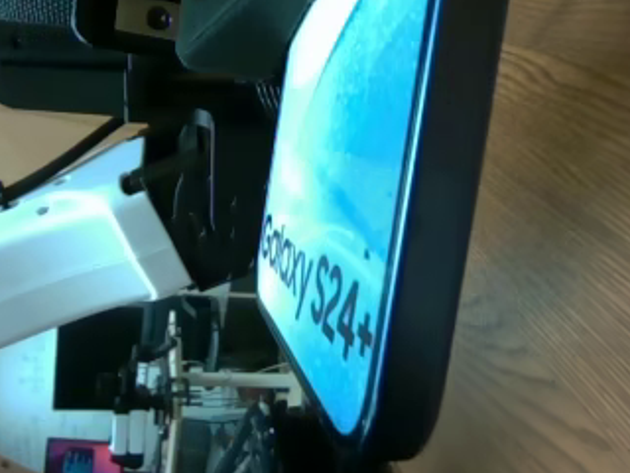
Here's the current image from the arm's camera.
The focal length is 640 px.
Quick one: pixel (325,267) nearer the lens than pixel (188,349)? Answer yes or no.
yes

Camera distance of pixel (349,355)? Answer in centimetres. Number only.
7.6

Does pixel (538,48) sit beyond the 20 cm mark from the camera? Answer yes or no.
yes

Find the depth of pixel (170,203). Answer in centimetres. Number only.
24.6

